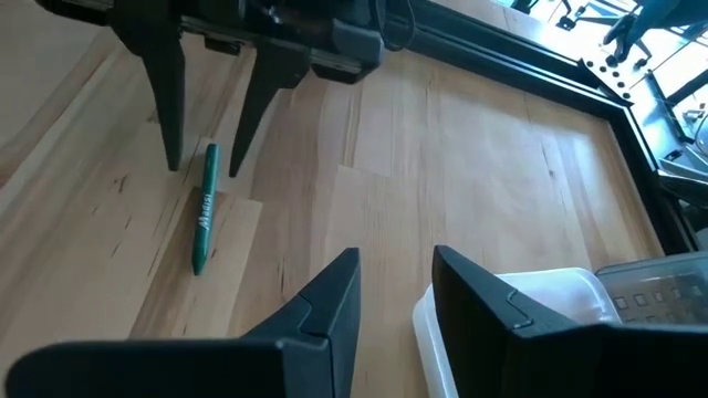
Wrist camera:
Give the depth of pixel <152, 126> relative to the camera. In centimeters, please. Approx. 23.4cm.
Give the depth of pixel <530, 223> relative to the camera. In centimeters, please. Approx. 29.7cm.
Give the depth of pixel <334, 163> relative to the camera. In centimeters, please. Approx. 26.6cm.
Give the depth of pixel <540, 124> relative to the camera. In centimeters, please. Approx. 37.6cm.
